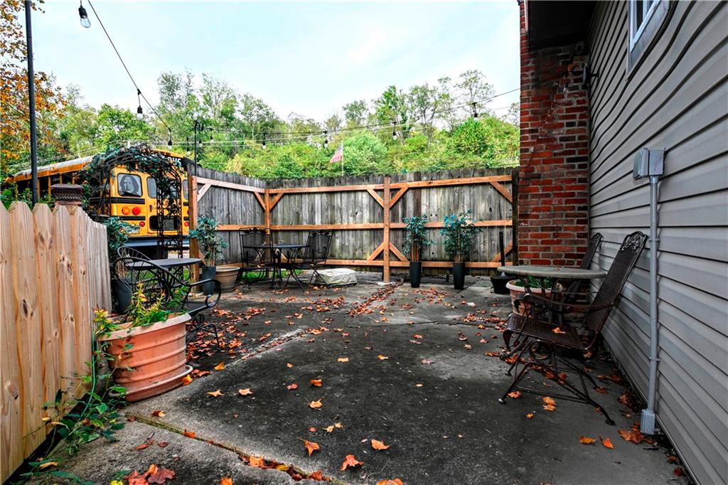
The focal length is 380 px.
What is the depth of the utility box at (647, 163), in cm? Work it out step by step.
Edge pixels: (633, 163), (664, 163)
True span ≈ 14.3 cm
Span in the image = 664 - 633 = 31 px
Distance = focal length * true span / span in the image = 380 * 14.3 / 31 = 175.3 cm
